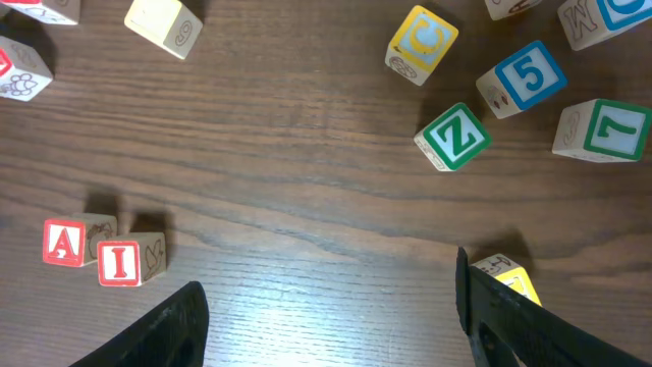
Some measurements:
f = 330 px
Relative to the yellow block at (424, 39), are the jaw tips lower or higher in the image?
lower
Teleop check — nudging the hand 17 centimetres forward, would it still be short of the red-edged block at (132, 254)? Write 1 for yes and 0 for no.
0
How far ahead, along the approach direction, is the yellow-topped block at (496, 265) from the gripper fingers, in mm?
about 92 millimetres
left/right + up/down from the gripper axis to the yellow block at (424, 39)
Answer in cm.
5.7 centimetres to the right / 6.7 centimetres up
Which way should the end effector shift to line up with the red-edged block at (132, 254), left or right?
left
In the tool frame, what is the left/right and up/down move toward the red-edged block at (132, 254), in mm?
123 millimetres to the left / 60 millimetres down
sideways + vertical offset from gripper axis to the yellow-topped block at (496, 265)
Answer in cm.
10.7 centimetres to the right / 5.9 centimetres down
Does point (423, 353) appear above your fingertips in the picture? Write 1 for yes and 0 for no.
0
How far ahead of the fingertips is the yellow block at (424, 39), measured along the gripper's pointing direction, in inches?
about 5.3 inches
